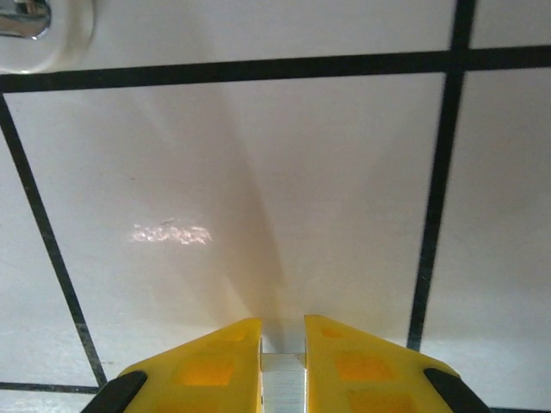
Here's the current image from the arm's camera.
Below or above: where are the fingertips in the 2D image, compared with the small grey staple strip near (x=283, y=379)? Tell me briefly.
The fingertips appear above the small grey staple strip near (x=283, y=379) in the 2D image.
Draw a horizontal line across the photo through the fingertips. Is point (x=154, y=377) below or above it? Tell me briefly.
Point (x=154, y=377) appears below the fingertips in the photo.
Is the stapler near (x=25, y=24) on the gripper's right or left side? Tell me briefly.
Relative to the end effector, the stapler near (x=25, y=24) falls on the left.
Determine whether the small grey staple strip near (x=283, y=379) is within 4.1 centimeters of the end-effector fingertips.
Yes.
